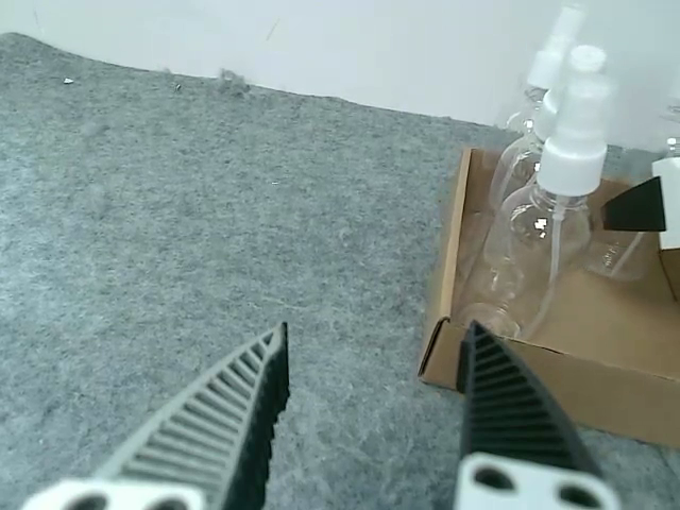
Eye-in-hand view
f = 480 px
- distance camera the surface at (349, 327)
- 257 millimeters
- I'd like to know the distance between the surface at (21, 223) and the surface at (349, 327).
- 212 millimeters
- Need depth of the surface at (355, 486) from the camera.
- 202 millimeters
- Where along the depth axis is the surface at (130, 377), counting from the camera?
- 229 millimeters
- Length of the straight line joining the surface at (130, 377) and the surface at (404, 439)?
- 132 millimeters
